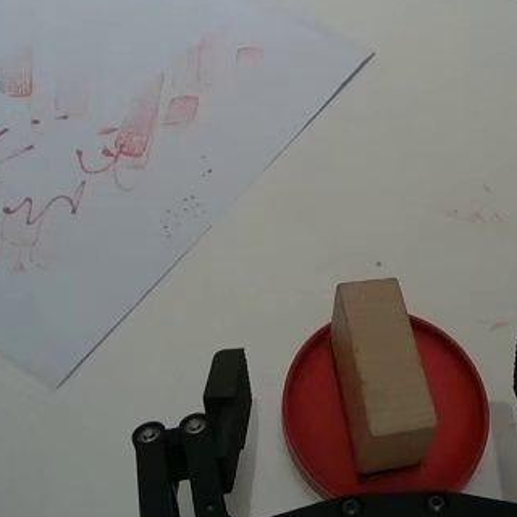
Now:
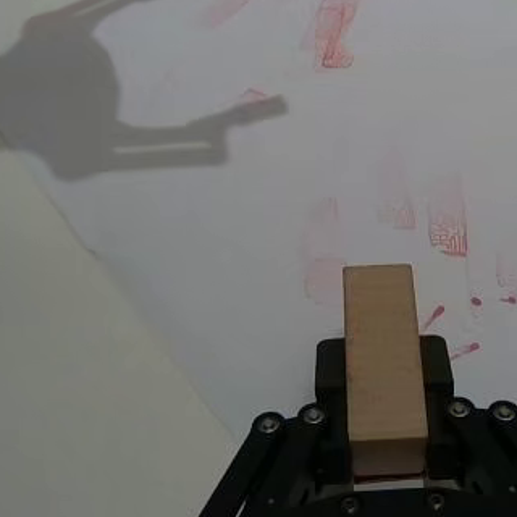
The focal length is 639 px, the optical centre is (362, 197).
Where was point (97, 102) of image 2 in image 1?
out of view
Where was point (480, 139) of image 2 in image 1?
[49, 20]
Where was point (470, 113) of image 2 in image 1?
[43, 4]
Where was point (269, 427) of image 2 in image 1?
on the gripper
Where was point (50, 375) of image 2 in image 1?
out of view
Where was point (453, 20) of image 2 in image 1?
out of view
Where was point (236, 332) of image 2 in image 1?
out of view
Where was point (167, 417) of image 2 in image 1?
out of view
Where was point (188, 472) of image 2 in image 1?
out of view
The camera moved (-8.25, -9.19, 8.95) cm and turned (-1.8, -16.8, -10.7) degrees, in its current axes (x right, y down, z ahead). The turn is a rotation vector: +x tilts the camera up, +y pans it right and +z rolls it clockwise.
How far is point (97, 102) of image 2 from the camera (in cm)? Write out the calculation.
Same point in image 1: out of view, so can't triangulate
Depth by eye ~ 25.3 cm
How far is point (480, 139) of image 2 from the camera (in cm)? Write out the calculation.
Same point in image 1: (49, 20)
Lens distortion: small
With the camera's turn undone = (49, 20) rotated by (1.8, 16.8, 10.7) degrees = (290, -20)
Parallax in x = 290 - 480 = -190 px
Pixels from centre = 290 - 362 = -72 px
Depth = (focal length * move right - pixels from centre * move ahead) / parallax = (639 * (-8.25) - (-72) * 8.95) / (-190) = (-5271.75 - (-644.4)) / (-190) = -4627.35 / (-190) = 24.4 cm
